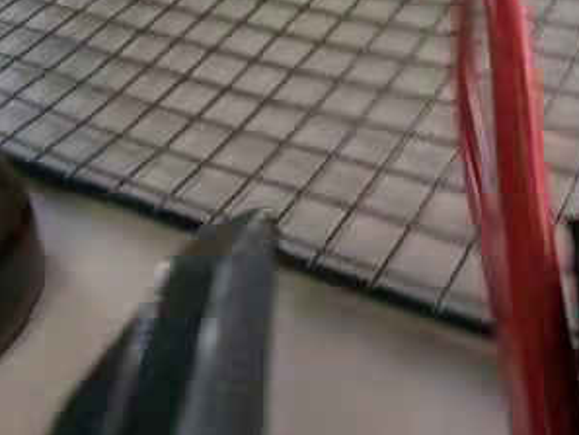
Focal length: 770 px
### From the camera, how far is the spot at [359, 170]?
About 0.169 m

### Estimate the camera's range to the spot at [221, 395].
About 0.067 m

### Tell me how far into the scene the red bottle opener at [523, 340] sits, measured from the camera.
About 0.077 m

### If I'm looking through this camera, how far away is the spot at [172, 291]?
About 0.077 m

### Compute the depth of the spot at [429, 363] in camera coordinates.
About 0.132 m

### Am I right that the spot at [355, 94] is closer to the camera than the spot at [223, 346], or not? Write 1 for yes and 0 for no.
0

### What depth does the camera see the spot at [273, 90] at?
About 0.194 m

